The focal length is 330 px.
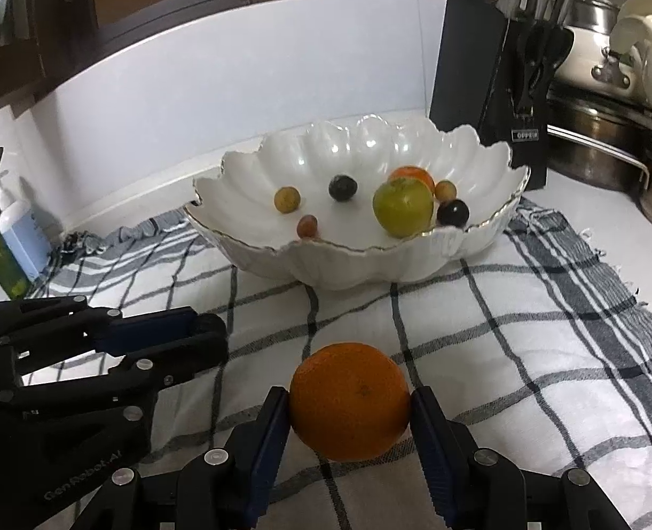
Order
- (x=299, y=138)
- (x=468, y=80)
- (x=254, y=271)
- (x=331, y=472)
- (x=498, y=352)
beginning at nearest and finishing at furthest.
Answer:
(x=331, y=472), (x=498, y=352), (x=254, y=271), (x=468, y=80), (x=299, y=138)

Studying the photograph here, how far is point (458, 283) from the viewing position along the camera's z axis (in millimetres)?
223

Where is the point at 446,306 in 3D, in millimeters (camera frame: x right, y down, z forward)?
(80, 27, 208)

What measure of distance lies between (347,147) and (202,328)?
28.9cm

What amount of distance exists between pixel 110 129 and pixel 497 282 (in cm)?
48.0

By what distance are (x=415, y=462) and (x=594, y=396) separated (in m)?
0.113

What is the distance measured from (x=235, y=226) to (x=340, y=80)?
0.858ft

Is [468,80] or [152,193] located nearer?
[468,80]

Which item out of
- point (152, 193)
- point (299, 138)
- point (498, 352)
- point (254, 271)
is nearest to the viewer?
point (498, 352)

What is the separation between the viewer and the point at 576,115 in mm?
296

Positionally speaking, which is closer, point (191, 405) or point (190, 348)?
point (190, 348)

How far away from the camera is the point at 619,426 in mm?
110

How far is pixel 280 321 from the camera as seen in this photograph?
222 millimetres

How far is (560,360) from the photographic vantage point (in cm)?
15.5

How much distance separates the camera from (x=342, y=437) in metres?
0.098

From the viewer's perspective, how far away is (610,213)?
278 mm

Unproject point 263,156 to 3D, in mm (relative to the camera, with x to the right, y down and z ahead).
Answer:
(-71, -123, 355)

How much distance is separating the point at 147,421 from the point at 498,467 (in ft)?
0.353

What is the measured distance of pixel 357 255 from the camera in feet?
0.548

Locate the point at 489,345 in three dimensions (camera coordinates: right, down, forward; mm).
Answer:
(98, 47, 176)

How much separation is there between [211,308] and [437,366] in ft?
0.563

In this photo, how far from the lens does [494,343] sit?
17.7 cm

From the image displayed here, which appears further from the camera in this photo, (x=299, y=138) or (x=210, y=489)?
(x=299, y=138)
